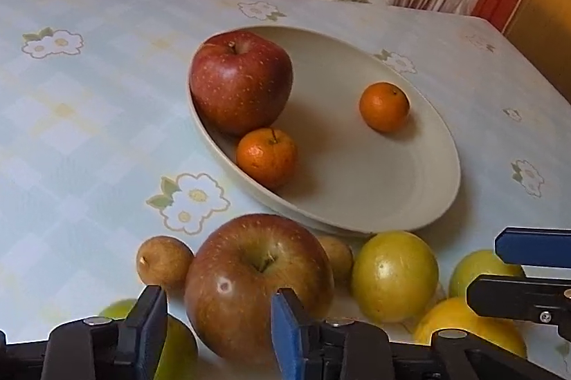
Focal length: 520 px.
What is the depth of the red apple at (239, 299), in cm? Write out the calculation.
Actual span ~ 6.3 cm
Endpoints: (198, 336), (313, 235)
Span in pixels = sqrt((313 - 198)**2 + (336 - 235)**2) = 153 px
Distance from the camera = focal length * actual span / span in pixels = 520 * 6.3 / 153 = 21.4 cm
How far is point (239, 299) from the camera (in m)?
0.19
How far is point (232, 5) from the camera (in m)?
0.46
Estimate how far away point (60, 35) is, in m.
0.36
